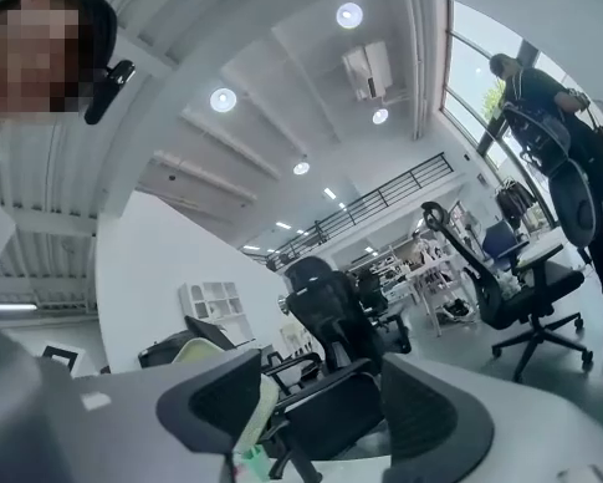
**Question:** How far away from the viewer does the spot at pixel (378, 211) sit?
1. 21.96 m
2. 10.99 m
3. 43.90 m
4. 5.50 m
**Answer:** 4. 5.50 m

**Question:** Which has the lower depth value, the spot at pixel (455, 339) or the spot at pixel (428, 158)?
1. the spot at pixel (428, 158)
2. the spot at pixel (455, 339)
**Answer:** 2. the spot at pixel (455, 339)

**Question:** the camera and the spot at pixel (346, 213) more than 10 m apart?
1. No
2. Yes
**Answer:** 1. No

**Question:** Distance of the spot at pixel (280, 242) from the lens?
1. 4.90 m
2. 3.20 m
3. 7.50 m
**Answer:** 3. 7.50 m

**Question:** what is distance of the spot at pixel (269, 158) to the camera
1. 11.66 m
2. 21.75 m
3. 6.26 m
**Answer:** 3. 6.26 m

